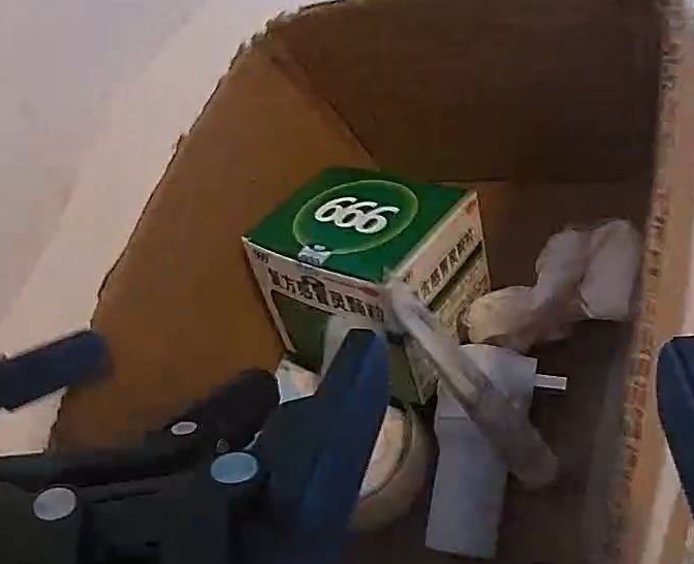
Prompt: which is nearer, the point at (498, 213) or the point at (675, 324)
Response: point at (675, 324)

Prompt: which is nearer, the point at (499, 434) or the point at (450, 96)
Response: point at (499, 434)

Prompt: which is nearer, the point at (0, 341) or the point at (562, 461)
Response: point at (562, 461)

